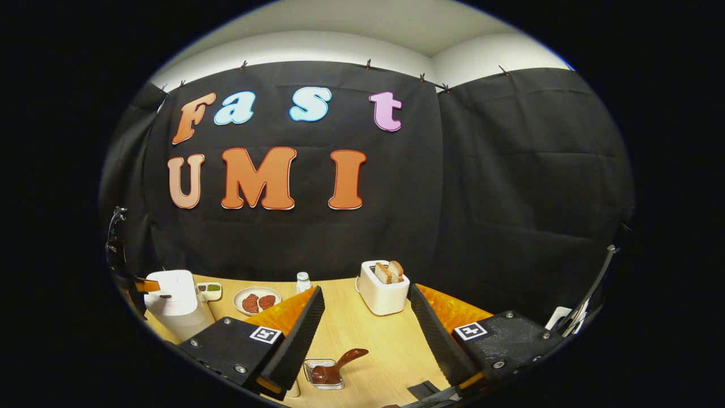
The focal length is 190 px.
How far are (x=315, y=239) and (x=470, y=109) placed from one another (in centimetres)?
115.7

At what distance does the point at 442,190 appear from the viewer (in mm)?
960

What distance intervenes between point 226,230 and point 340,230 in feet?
1.847

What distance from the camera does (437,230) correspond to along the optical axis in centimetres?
99.0

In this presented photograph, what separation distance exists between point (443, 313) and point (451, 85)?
1.567 m

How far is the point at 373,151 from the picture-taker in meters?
0.831

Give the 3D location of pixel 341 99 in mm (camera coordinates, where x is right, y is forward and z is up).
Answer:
(-119, 738, 601)

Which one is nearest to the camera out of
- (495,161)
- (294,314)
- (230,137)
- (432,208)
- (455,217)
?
(294,314)

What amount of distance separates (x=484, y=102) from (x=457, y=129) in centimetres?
26.7

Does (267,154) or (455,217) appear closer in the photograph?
(267,154)

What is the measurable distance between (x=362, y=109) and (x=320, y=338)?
1.073 m

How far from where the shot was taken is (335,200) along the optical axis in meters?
0.810

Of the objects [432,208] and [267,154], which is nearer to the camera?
[267,154]

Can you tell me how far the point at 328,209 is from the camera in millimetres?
807

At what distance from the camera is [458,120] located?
0.840m

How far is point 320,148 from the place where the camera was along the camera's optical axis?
0.752 m

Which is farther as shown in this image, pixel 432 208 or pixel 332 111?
pixel 432 208

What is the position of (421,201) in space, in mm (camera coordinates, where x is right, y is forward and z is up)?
(301, 950, 36)

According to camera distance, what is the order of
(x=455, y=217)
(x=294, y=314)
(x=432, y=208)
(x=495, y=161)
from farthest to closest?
(x=432, y=208), (x=455, y=217), (x=495, y=161), (x=294, y=314)

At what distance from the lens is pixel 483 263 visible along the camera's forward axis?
0.695 metres

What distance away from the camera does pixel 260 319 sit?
7.8cm

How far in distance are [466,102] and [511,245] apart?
0.910 metres

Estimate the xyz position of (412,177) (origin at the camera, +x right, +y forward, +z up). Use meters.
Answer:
(0.247, 0.916, 0.180)
